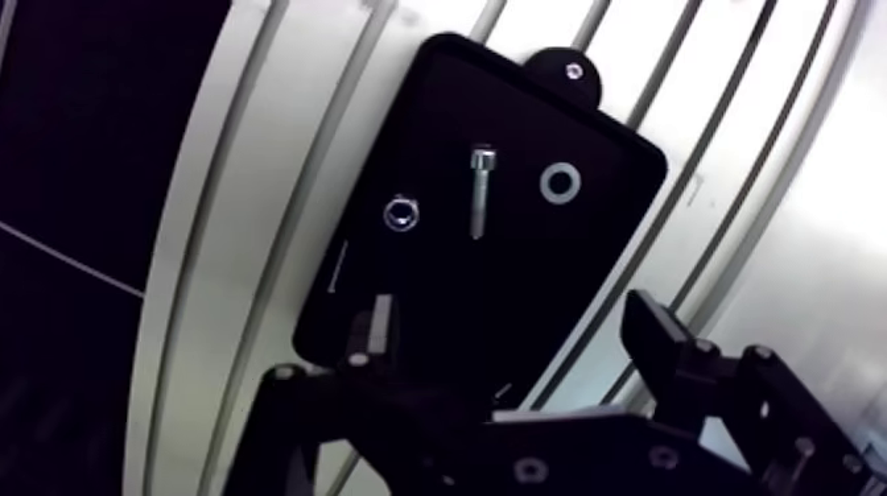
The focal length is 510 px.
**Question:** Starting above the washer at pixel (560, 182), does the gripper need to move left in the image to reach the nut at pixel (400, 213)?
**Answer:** yes

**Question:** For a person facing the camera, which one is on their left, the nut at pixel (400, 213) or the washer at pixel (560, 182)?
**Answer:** the washer

